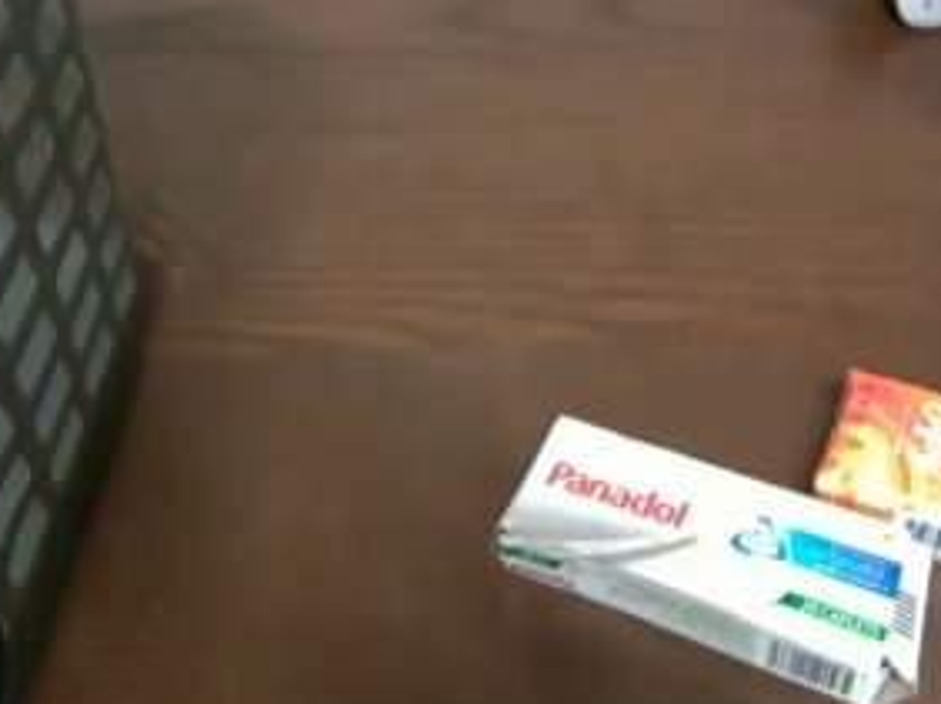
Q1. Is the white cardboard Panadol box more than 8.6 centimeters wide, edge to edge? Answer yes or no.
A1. No.

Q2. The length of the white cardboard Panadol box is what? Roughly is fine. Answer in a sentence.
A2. Based on the photo, the length of the white cardboard Panadol box is estimated at 13 centimeters.

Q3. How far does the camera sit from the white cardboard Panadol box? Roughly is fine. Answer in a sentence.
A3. The camera sees the white cardboard Panadol box at a depth of 33 centimeters.

